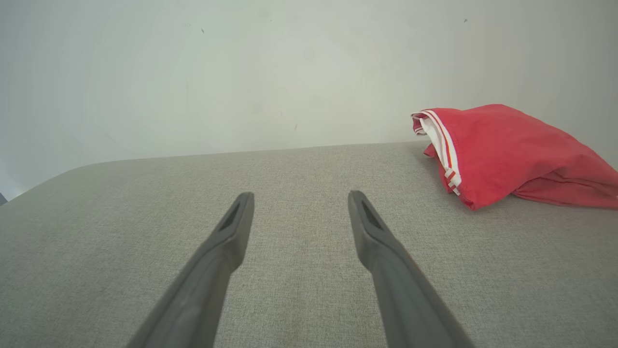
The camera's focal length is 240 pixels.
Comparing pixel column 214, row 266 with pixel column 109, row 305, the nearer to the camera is pixel column 214, row 266.
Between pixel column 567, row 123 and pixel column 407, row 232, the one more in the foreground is pixel column 407, row 232.
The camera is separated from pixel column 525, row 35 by 47.6 cm.
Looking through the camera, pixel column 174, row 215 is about 30.0 cm away.
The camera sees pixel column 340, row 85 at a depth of 56.9 cm.
